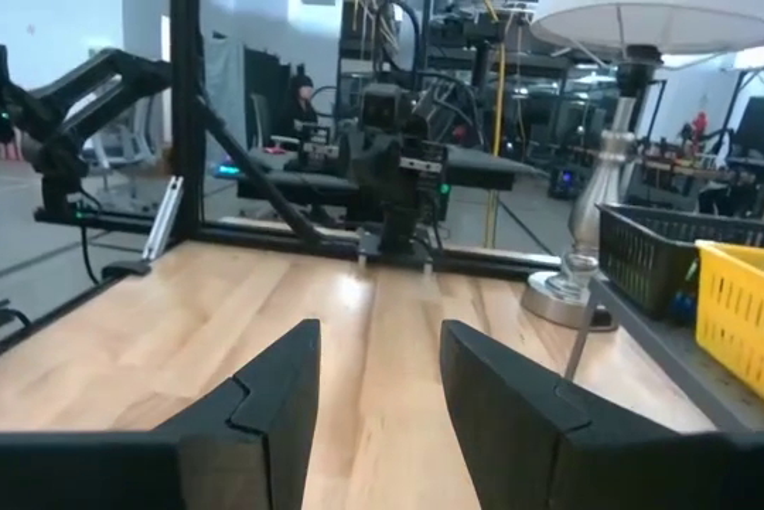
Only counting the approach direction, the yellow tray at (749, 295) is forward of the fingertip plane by 9.9 cm.
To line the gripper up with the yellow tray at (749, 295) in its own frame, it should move 18.0 cm to the right and 3.6 cm down.
